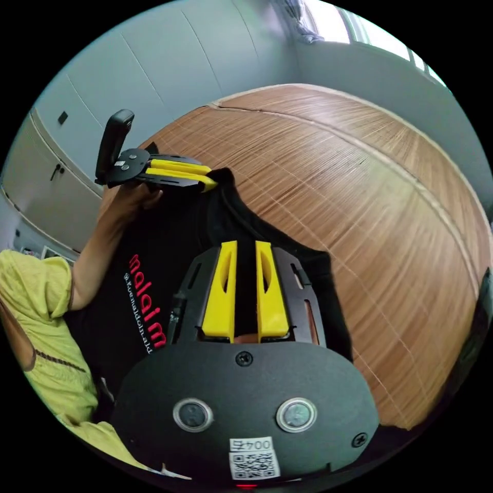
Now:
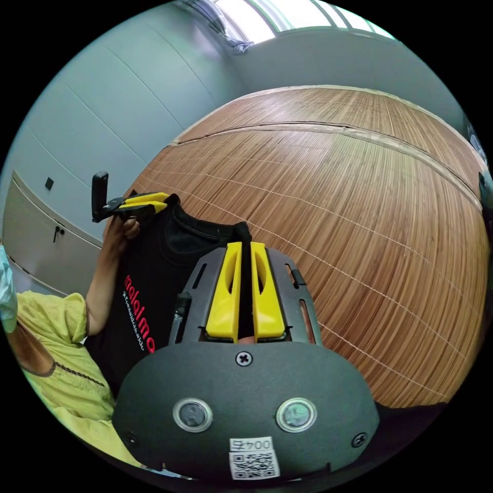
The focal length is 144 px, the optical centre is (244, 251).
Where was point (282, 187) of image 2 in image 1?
[367, 224]
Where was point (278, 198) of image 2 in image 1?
[363, 236]
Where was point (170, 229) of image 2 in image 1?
[215, 215]
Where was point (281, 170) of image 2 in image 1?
[366, 202]
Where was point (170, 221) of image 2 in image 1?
[216, 203]
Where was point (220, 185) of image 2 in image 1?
[292, 183]
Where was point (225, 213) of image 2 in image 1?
[303, 227]
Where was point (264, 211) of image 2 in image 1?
[349, 245]
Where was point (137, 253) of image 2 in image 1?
[153, 229]
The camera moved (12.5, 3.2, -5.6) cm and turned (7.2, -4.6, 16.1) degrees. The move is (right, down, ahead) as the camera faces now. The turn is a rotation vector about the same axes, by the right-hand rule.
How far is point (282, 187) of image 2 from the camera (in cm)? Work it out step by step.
Match in image 1: (367, 224)
Lens distortion: too large to triangulate
Depth ≈ 22.0 cm
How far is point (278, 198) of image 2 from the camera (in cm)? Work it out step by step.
Match in image 1: (363, 236)
Lens distortion: too large to triangulate
Depth ≈ 21.4 cm
